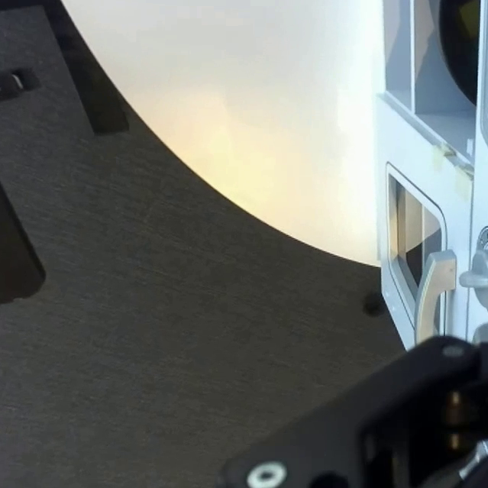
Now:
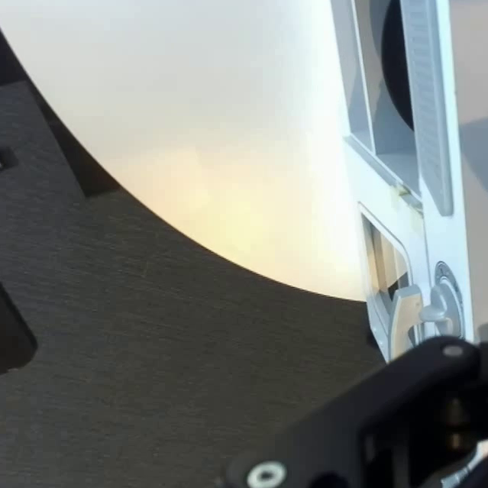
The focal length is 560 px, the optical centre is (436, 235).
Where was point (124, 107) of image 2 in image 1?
[152, 39]
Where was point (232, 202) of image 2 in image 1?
[254, 151]
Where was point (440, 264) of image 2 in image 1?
[487, 229]
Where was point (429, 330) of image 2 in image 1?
[462, 298]
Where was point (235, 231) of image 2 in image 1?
[254, 181]
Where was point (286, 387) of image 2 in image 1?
[278, 347]
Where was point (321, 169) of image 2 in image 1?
[348, 126]
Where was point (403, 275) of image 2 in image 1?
[429, 240]
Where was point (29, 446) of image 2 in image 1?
[16, 380]
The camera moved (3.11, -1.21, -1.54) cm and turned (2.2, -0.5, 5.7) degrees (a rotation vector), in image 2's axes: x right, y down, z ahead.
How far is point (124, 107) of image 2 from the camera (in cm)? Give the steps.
In image 1: (152, 39)
Lens distortion: small
Corrected for the turn = (152, 39) rotated by (-2.2, 0.5, -5.7) degrees = (145, 92)
Shift in x = 145 - 124 = 21 px
Pixels from centre = 145 - 436 = -291 px
Depth = (focal length × move right - pixels from centre × move ahead) / shift = (560 × 3.11 - (-291) × (-1.54)) / 21 = (1741.6 - 448.14) / 21 = 1293.46 / 21 = 61.6 cm
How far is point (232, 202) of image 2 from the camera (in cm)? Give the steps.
In image 1: (254, 151)
Lens distortion: small
Corrected for the turn = (254, 151) rotated by (-2.2, 0.5, -5.7) degrees = (254, 191)
Shift in x = 254 - 232 = 22 px
Pixels from centre = 254 - 436 = -182 px
Depth = (focal length × move right - pixels from centre × move ahead) / shift = (560 × 3.11 - (-182) × (-1.54)) / 22 = (1741.6 - 280.28) / 22 = 1461.32 / 22 = 66.4 cm
